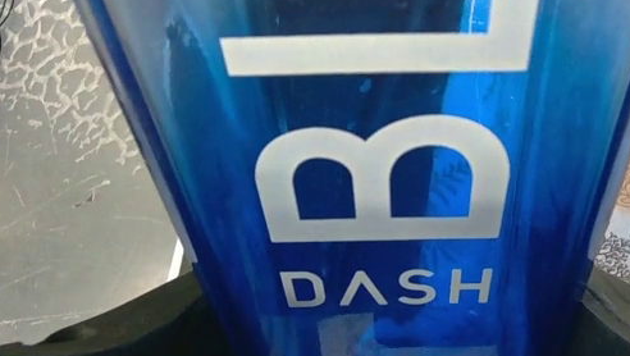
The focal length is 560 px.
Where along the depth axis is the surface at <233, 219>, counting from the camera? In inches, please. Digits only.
3.0
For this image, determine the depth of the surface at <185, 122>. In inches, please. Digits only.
2.7
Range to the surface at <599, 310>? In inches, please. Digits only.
3.2
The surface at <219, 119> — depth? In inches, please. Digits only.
2.7
